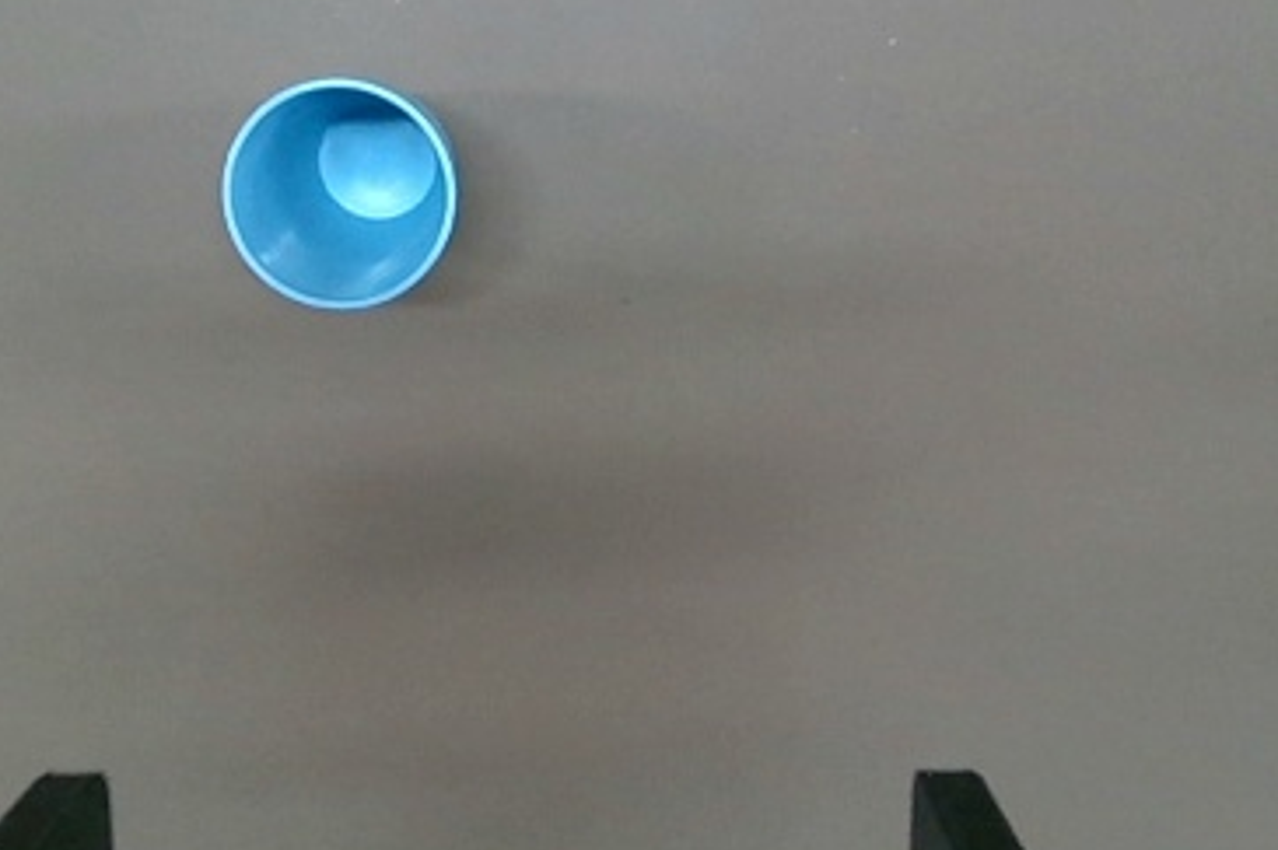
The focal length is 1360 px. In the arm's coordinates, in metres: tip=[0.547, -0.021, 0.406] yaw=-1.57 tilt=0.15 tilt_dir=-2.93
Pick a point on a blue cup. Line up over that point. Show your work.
Blue cup: pixel (337, 194)
Spot straight below the gripper: (546, 210)
Error right in the image ≈ -0.085 m
Error up in the image ≈ 0.009 m
Image right, in the arm's axes = (cos(yaw), sin(yaw)) = (cos(-1.57), sin(-1.57)) = (0.001, -1.000)
Image up, in the arm's axes = (-sin(yaw), cos(yaw)) = (1.000, 0.001)
Move = error right * image right + error up * image up = -0.085 * (0.001, -1.000) + 0.009 * (1.000, 0.001) = (0.009, 0.085) m
New position = tip + move = (0.547, -0.021) + (0.009, 0.085) = (0.556, 0.064) m
Distance to move = sqrt(0.009^2 + 0.085^2) = 0.085 m
Lined up before moving (within 0.02 m)? 0.085 >= 0.02, so no
